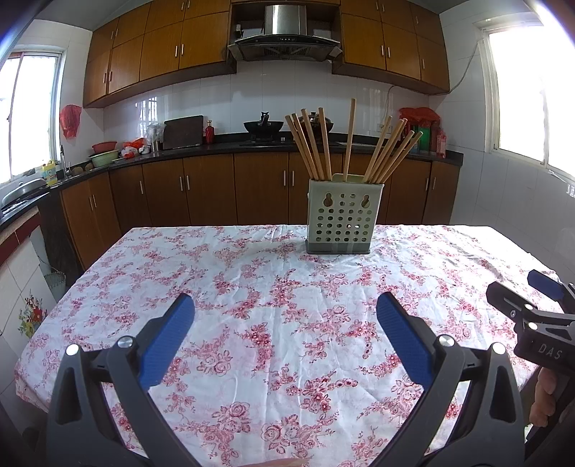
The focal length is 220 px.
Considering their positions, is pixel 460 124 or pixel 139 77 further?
pixel 460 124

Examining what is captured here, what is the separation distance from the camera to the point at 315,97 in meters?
1.740

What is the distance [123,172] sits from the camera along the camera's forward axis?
1.388 metres

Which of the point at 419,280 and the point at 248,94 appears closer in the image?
the point at 419,280

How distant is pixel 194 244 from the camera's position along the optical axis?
44.5cm

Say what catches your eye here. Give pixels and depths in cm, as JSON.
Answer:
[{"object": "dark counter", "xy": [216, 151], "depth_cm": 139.2}, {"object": "pale green perforated utensil holder", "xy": [340, 219], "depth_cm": 39.2}]

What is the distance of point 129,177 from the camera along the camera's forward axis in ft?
4.622

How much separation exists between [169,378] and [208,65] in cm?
193.9

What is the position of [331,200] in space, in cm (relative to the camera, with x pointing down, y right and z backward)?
(-5.9, 7.9, -37.6)

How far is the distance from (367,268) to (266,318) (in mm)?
204

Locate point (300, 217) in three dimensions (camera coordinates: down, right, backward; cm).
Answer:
(-12.4, 11.0, -163.6)

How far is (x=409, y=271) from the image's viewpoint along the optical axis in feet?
1.187

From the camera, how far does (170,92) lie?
1.623m

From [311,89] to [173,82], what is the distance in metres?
1.325

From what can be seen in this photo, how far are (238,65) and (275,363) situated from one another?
87.40 inches

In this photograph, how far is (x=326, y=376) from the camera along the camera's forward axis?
0.631 ft

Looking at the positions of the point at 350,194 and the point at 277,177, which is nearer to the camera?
the point at 350,194

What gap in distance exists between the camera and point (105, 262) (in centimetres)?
35.9
